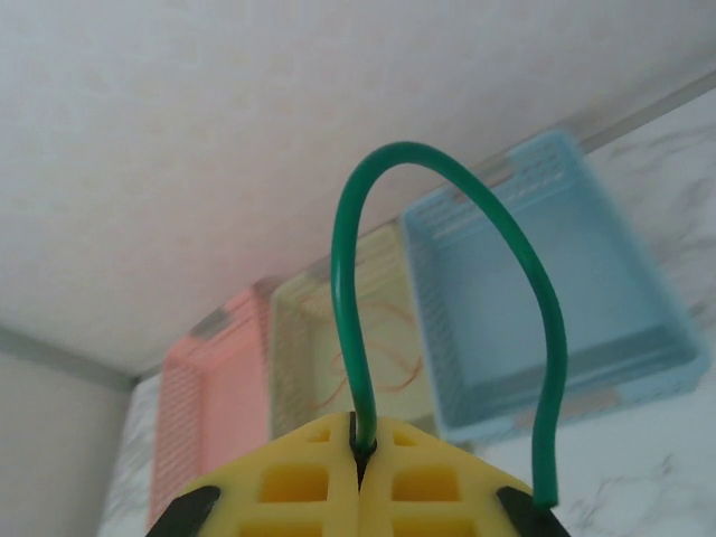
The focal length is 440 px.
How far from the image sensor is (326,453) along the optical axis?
0.07 metres

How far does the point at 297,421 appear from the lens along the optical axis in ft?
1.79

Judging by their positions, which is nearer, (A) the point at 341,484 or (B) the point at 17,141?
(A) the point at 341,484

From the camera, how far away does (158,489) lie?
0.58 metres

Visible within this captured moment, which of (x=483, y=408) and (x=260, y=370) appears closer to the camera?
(x=483, y=408)

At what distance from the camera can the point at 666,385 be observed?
1.016ft

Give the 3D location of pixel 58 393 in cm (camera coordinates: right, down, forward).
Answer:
(-57.3, 23.2, 83.8)

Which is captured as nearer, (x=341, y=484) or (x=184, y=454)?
(x=341, y=484)

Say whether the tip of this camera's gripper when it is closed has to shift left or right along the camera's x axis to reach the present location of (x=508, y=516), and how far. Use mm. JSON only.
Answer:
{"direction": "right", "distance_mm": 19}

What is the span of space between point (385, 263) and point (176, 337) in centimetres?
47.6

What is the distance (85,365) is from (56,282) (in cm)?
26.0

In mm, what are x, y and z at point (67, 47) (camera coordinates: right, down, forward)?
(-277, -214, 417)

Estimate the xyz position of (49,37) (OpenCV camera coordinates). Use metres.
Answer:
(-0.288, -0.219, 0.408)

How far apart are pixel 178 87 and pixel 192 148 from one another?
2.98 inches

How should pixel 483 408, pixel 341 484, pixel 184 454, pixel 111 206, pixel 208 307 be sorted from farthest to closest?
pixel 208 307 → pixel 184 454 → pixel 111 206 → pixel 483 408 → pixel 341 484

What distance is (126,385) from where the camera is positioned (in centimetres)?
93.9

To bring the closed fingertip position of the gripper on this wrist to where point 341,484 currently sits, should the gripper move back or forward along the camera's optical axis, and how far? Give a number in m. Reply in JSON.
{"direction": "back", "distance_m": 0.028}

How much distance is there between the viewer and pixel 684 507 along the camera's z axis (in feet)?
1.09

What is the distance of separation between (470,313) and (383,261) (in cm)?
14.0

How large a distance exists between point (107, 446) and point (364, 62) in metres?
0.86

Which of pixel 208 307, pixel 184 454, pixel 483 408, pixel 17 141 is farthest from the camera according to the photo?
pixel 208 307

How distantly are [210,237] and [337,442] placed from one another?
60.5 centimetres

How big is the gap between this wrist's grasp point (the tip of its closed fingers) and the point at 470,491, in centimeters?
3.4

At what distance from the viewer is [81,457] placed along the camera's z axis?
0.82 meters

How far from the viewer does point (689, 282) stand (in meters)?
0.40

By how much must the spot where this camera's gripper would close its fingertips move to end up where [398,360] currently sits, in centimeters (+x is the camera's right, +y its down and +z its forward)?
(5.0, 7.4, 45.2)

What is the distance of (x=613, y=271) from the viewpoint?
1.457ft
